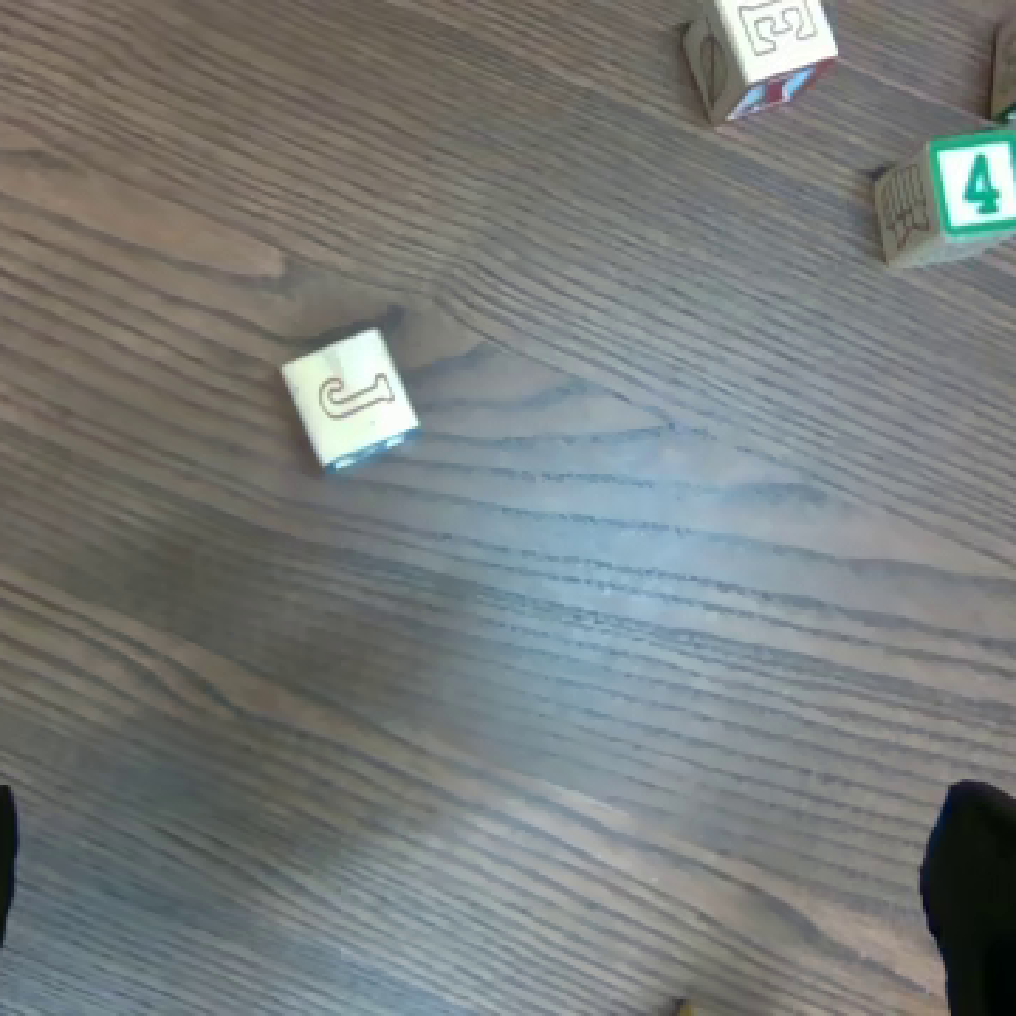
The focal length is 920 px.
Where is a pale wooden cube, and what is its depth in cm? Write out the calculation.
Pixel: (348, 390)
Opposite edges: (329, 349), (374, 452)
Size in pixels = √((374 − 329)² + (452 − 349)²) = 112 px
True size ≈ 3.2 cm
Depth = focal length × true size / size in pixels = 920 × 3.2 / 112 = 26.3 cm
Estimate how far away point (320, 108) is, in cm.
29.0
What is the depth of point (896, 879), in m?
0.289
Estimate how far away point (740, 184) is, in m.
0.297
